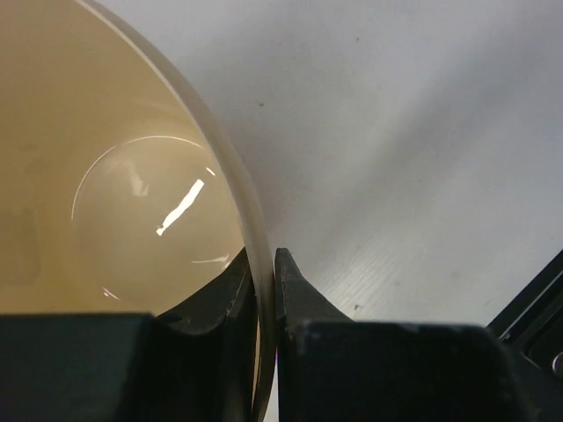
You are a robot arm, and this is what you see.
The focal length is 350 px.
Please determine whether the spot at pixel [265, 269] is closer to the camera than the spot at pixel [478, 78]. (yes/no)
yes
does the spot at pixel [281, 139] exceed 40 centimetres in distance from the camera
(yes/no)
no
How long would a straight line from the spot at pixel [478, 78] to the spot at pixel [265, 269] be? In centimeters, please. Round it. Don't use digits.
thirty-two centimetres
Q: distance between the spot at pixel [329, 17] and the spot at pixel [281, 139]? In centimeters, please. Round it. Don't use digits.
twelve centimetres
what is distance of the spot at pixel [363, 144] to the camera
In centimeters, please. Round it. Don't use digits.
thirty-three centimetres
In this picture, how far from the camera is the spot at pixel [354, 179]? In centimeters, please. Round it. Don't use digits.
thirty-three centimetres
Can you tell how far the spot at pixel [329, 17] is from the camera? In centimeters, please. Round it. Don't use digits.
thirty-three centimetres
